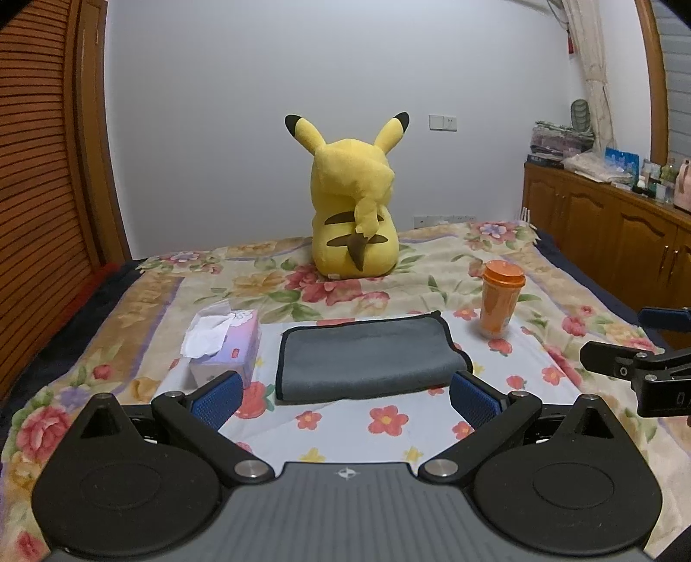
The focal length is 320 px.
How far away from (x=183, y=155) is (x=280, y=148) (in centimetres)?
56.0

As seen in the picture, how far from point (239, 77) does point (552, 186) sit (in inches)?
71.75

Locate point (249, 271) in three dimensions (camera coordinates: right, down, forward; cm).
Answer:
(-29.4, -8.3, 91.3)

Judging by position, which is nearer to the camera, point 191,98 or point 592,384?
point 592,384

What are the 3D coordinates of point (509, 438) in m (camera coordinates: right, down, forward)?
(0.041, 0.036, 0.070)

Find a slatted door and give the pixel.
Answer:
(39,208)

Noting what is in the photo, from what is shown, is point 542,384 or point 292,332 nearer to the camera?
point 542,384

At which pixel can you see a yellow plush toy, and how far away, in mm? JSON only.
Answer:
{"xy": [354, 216], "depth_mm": 750}

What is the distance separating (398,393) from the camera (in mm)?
456

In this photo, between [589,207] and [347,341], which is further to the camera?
[589,207]

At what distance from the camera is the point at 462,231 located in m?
1.082

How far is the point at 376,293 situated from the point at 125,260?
1666mm

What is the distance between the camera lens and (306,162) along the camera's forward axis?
1614mm

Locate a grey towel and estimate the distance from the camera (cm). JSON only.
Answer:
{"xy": [367, 359], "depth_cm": 50.6}

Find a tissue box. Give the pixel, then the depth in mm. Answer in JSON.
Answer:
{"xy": [225, 346], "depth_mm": 467}

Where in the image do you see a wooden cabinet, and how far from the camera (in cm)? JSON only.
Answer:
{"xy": [613, 242], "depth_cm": 109.5}

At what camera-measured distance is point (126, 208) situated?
156.7 cm

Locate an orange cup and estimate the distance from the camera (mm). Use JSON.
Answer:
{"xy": [499, 303], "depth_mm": 521}

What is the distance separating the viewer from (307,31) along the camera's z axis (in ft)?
4.084

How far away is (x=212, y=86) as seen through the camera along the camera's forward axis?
1324mm

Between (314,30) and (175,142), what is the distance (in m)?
0.970

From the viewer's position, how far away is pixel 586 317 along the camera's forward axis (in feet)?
2.046

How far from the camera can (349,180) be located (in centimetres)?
70.9
